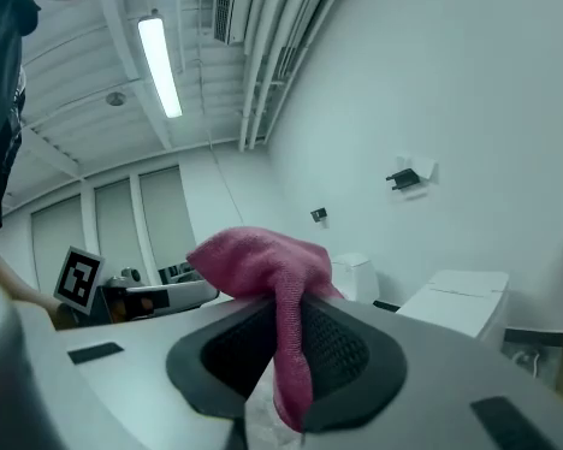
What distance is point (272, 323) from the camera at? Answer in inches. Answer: It's roughly 4 inches from the lens.
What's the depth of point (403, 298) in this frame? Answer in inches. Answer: Point (403, 298) sits about 47 inches away.
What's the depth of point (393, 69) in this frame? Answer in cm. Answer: 69 centimetres, roughly.
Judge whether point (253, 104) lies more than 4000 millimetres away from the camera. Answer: No
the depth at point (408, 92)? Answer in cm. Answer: 69 centimetres, roughly.
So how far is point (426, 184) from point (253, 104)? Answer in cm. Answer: ~197 centimetres
